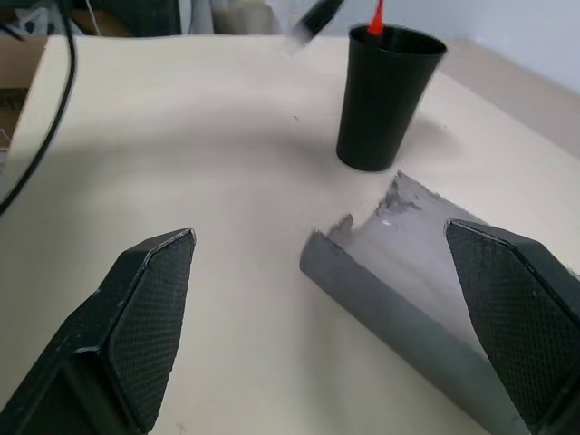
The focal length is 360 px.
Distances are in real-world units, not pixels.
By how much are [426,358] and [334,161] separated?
21.1 cm

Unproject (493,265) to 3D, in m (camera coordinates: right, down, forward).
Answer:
(0.047, 0.011, 0.079)

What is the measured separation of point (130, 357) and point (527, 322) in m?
0.074

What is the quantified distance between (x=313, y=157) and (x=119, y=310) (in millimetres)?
305

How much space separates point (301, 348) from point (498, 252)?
148 mm

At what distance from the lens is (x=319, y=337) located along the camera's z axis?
0.687 feet

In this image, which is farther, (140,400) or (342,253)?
(342,253)

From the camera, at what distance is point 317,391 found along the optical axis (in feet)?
0.612

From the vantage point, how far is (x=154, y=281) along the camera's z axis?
7.2 centimetres

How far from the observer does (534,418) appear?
0.067 m

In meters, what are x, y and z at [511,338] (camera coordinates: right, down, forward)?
(0.046, 0.025, 0.072)

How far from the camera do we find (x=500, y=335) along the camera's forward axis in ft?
0.250

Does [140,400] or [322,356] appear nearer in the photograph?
[140,400]

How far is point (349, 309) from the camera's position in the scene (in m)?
0.213

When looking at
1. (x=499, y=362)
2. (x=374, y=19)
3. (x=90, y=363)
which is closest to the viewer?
(x=90, y=363)

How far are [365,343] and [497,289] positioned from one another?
0.143 metres

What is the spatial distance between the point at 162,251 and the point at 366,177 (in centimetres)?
27.8

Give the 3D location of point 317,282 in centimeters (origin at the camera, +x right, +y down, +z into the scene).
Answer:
(2.1, 4.2, 22.8)

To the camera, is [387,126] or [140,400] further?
[387,126]

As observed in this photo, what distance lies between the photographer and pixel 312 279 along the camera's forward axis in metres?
0.232

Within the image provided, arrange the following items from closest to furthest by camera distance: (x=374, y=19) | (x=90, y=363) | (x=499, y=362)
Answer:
(x=90, y=363), (x=499, y=362), (x=374, y=19)

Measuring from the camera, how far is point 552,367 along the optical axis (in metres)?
0.062

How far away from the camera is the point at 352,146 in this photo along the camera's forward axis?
32.0 centimetres
